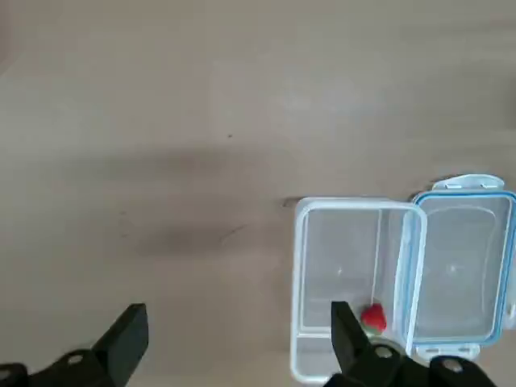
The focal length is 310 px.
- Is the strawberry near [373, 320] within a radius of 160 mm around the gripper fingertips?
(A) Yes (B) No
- (B)
